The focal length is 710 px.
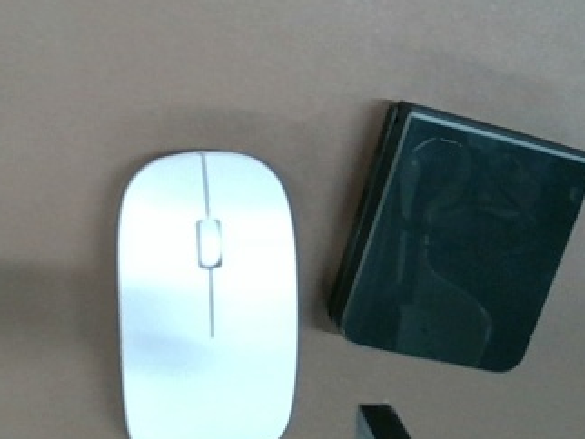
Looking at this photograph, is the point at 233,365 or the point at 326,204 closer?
the point at 233,365

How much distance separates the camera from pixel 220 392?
0.224m

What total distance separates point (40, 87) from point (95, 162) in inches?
1.14

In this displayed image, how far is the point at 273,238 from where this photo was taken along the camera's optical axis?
0.706ft

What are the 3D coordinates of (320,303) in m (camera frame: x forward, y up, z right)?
(0.252, -0.029, 0.009)

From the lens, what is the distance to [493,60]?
24.3 cm

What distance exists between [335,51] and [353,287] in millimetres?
77

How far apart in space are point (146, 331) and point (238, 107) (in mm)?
76

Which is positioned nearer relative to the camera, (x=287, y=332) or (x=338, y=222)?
(x=287, y=332)

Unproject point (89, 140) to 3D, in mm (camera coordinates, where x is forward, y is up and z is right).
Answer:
(217, 25, -65)

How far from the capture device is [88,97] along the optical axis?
0.700 ft

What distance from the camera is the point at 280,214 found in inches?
8.50

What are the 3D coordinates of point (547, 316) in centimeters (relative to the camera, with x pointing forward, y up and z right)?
(27.7, -3.5, 9.3)

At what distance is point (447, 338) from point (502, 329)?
19mm

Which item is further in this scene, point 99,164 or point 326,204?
point 326,204

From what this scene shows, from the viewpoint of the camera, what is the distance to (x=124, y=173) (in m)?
0.223

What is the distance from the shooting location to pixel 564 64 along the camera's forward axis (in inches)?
9.83

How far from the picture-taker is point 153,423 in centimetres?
22.3

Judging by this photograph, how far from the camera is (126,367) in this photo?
0.704 ft

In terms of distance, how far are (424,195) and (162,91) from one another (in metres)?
0.090

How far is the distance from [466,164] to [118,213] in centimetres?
11.3
